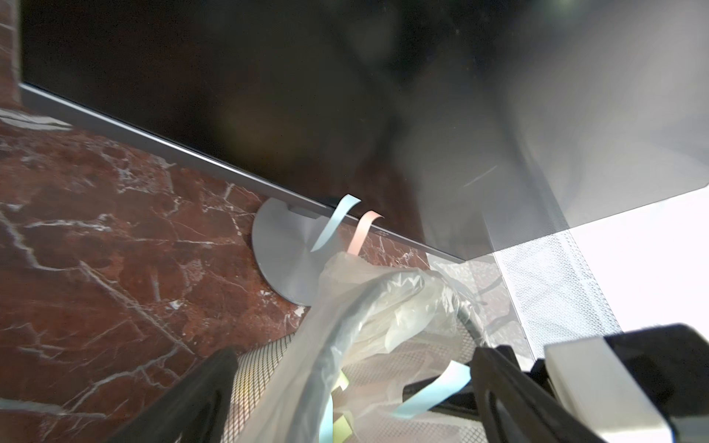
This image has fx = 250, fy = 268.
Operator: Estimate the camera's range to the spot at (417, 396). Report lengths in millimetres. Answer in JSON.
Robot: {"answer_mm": 184}
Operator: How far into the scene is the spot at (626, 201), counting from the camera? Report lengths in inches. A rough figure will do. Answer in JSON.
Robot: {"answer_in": 14}
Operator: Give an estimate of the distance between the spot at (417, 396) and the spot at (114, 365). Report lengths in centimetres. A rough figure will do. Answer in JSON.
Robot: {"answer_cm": 27}
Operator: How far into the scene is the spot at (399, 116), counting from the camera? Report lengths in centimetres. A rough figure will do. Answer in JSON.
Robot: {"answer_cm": 17}
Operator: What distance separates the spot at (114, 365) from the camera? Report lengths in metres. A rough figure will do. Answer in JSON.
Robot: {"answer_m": 0.23}
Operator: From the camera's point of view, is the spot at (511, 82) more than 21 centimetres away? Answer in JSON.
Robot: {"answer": false}
